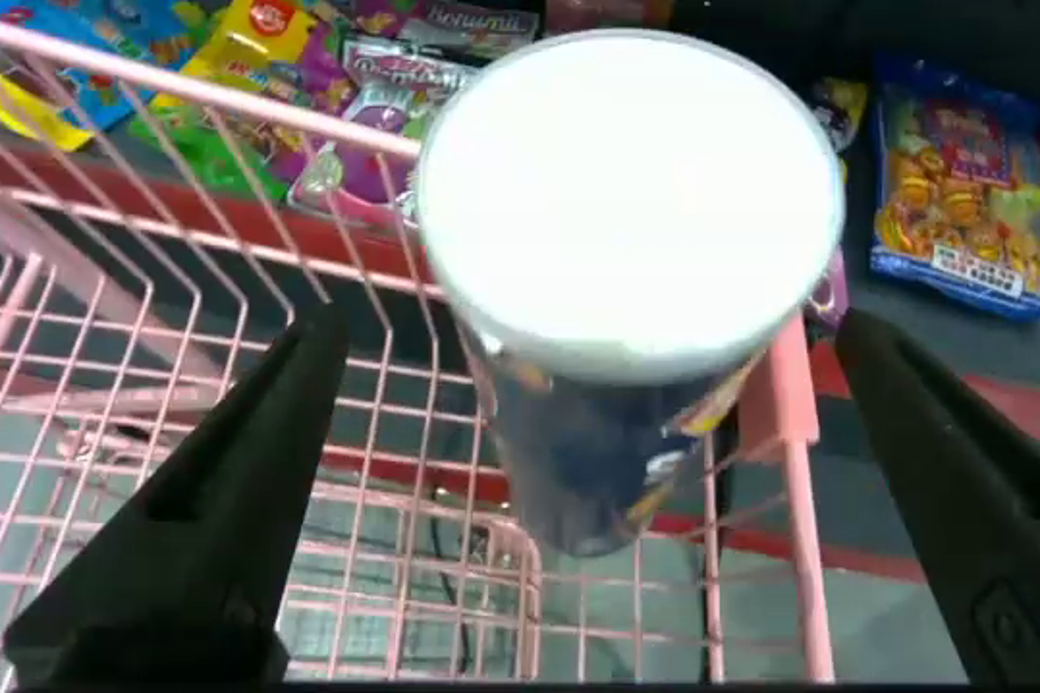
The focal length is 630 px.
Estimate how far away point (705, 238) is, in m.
0.103
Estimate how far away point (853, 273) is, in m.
0.486
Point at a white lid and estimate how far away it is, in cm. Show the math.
Pixel: (629, 182)
Endpoints: (417, 205), (842, 205)
Size in the image = 842 − 417 = 425 px
Physical size ≈ 7.2 cm
Distance from the camera = focal length × physical size ÷ size in the image = 630 × 7.2 ÷ 425 = 10.7 cm
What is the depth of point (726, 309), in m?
0.099
